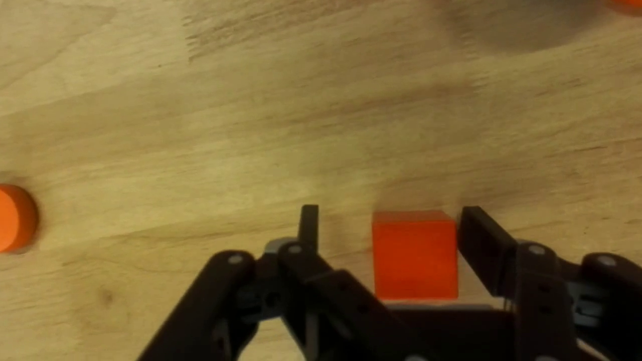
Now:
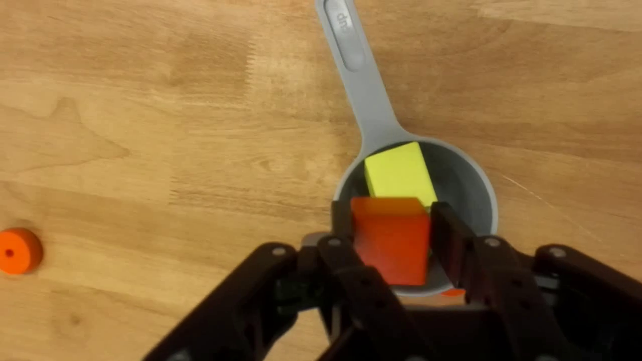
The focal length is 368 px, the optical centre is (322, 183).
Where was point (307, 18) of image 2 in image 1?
out of view
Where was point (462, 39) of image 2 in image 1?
out of view
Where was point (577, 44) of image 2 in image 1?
out of view
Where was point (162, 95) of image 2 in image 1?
out of view
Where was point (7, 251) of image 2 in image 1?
out of view
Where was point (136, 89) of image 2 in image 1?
out of view
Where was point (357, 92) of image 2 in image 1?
out of view
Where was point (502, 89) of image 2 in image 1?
out of view
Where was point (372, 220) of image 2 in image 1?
moved
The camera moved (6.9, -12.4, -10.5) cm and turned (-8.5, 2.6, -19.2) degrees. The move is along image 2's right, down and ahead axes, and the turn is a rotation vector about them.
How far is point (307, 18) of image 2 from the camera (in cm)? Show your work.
In image 1: out of view, so can't triangulate
Estimated depth ≈ 24.2 cm
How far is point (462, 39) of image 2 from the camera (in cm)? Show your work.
In image 1: out of view, so can't triangulate
Estimated depth ≈ 23.3 cm
